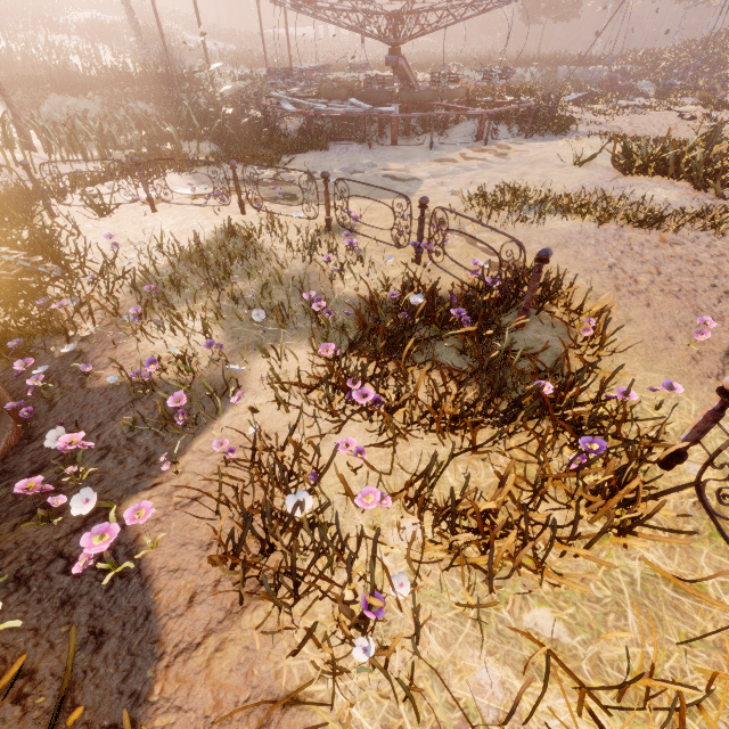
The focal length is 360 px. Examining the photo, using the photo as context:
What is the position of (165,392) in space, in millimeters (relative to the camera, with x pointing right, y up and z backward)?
(-2235, -314, -4098)

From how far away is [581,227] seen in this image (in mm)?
6590

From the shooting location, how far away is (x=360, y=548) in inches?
91.4

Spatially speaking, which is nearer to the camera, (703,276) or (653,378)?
(653,378)

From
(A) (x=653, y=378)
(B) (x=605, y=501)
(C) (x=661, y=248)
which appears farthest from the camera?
(C) (x=661, y=248)

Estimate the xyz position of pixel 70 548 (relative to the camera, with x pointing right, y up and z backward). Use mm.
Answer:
(-1931, -1207, -2391)

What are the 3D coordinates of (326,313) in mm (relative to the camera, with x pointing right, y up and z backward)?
(-451, 599, -4305)

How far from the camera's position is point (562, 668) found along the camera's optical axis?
5.37 ft

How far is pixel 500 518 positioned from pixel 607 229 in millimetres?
6398

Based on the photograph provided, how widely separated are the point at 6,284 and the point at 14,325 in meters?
1.01

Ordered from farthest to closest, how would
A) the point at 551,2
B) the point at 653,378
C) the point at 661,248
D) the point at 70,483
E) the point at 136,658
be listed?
the point at 551,2 > the point at 661,248 > the point at 653,378 > the point at 70,483 > the point at 136,658

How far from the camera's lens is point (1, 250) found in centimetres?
495

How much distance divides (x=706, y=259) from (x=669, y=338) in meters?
2.65

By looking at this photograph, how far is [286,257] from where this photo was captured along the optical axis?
5957mm

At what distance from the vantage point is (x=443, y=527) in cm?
243

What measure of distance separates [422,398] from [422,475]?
1.16 metres

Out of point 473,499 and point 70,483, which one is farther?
point 70,483

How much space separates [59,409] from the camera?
157 inches

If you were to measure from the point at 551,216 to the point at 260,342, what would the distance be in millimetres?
6123

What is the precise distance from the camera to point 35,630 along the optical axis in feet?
6.51

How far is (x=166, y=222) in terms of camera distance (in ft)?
23.6

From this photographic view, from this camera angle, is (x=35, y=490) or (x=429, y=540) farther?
(x=35, y=490)

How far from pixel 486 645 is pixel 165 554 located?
2.02 m
